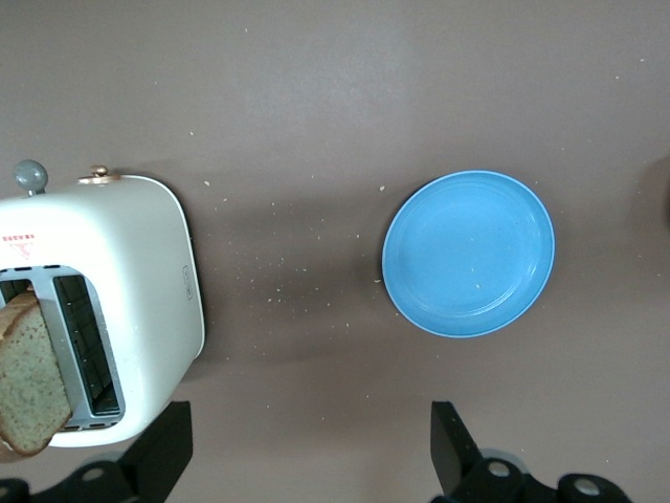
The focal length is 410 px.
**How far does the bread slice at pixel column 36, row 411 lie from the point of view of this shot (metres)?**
0.31 metres

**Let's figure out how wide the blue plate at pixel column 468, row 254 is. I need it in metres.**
0.20 metres

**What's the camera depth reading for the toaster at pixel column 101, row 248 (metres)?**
0.31 metres

